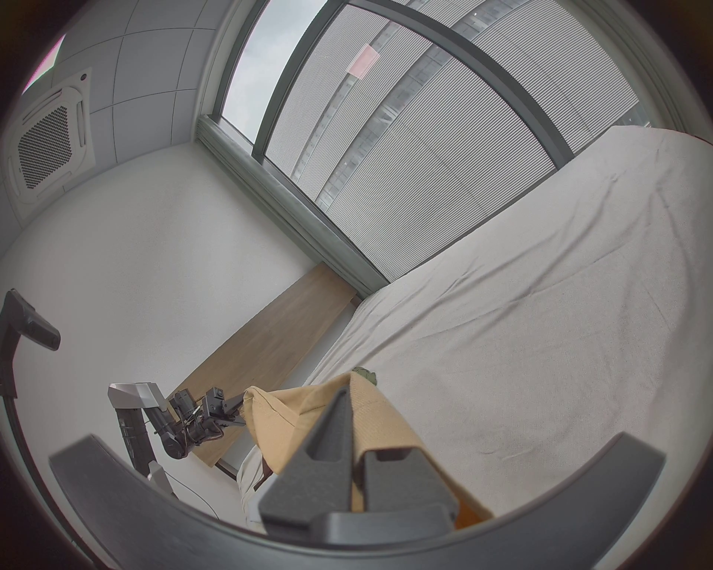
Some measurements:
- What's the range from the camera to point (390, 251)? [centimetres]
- 135.3cm
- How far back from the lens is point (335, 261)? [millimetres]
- 1465mm
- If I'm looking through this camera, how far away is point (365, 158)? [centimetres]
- 106.6cm
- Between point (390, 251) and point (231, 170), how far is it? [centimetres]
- 157.3cm
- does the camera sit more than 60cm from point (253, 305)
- yes
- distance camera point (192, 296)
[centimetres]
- 94.4cm
